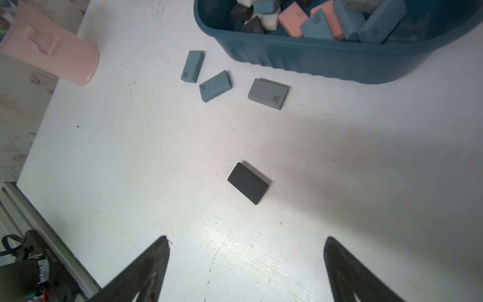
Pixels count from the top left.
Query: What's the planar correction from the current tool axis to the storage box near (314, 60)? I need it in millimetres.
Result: 65 right / 87 up
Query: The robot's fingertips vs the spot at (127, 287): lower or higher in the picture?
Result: higher
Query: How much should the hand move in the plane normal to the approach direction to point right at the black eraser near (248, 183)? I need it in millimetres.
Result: 5 right / 30 down
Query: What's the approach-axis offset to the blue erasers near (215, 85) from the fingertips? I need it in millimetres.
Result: 182
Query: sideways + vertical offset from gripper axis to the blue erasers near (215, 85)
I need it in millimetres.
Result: 39 left / 58 up
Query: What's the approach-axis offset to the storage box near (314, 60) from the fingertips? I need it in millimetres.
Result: 115
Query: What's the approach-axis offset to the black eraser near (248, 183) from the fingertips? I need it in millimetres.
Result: 95
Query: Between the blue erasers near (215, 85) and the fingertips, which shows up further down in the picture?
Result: the fingertips
